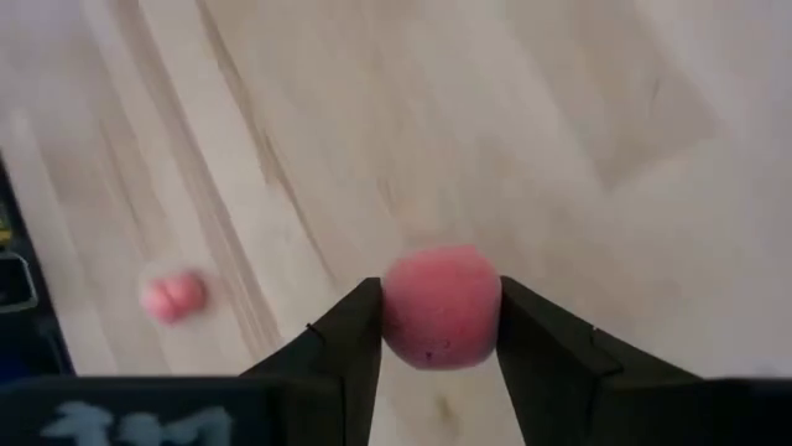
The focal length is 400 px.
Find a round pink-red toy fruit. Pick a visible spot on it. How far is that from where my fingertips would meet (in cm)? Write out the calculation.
Where the fingertips would meet: at (436, 293), depth ≈ 10.9 cm
Round pink-red toy fruit: at (441, 307), depth ≈ 8.9 cm
Ahead = object depth − fingertip depth = 8.9 − 10.9 = -2.0 cm
Right of the fingertips ≈ -0.1 cm
Down from the fingertips ≈ 0.0 cm
Total distance = √(ahead² + right² + down²) = √((-2.0)² + (-0.1)² + 0.0²) = 2.0 cm
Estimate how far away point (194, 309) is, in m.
0.247
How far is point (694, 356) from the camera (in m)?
0.161
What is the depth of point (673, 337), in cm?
16.4
